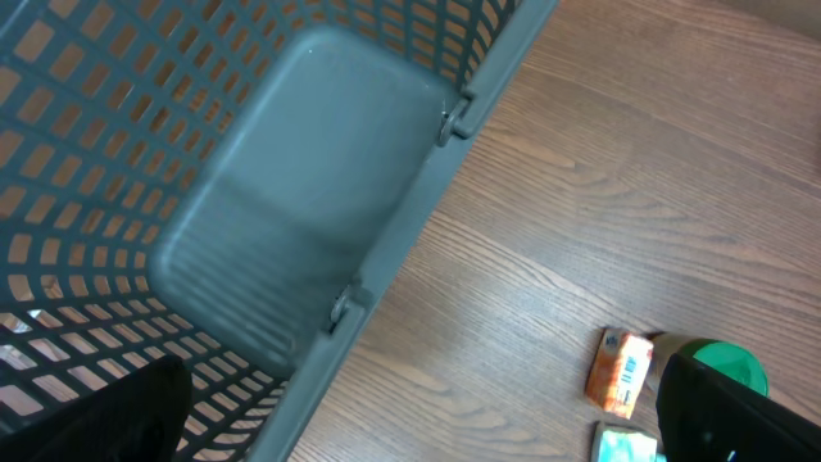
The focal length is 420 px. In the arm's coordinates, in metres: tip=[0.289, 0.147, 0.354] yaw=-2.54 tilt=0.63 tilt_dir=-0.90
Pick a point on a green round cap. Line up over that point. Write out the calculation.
Green round cap: pixel (722, 354)
Where the gripper would land: (426, 321)
Gap right in the picture ≈ 0.252 m
Gap up in the picture ≈ -0.024 m
Picture right, in the arm's axes = (cos(yaw), sin(yaw)) = (cos(-2.54), sin(-2.54)) = (-0.824, -0.566)
Picture up, in the arm's axes = (-sin(yaw), cos(yaw)) = (0.566, -0.824)
Move = gap right · picture right + gap up · picture up = 0.252 · (-0.824, -0.566) + (-0.024) · (0.566, -0.824) = (-0.221, -0.123) m
New position = tip + move = (0.289, 0.147) + (-0.221, -0.123) = (0.068, 0.024) m
Length of the move = √((-0.221)² + (-0.123)²) = 0.253 m
Lined up already (within 0.02 m)? 0.253 ≥ 0.02, so no
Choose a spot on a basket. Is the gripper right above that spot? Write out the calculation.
Basket: pixel (237, 135)
Where the gripper would land: (426, 321)
Gap right in the picture ≈ -0.211 m
Gap up in the picture ≈ 0.200 m
Picture right, in the arm's axes = (cos(yaw), sin(yaw)) = (cos(-2.54), sin(-2.54)) = (-0.824, -0.566)
Picture up, in the arm's axes = (-sin(yaw), cos(yaw)) = (0.566, -0.824)
Move = gap right · picture right + gap up · picture up = -0.211 · (-0.824, -0.566) + 0.200 · (0.566, -0.824) = (0.287, -0.045) m
New position = tip + move = (0.289, 0.147) + (0.287, -0.045) = (0.576, 0.102) m
Length of the move = √(0.287² + (-0.045)²) = 0.291 m
Lined up (within 0.02 m)? 0.291 ≥ 0.02, so no
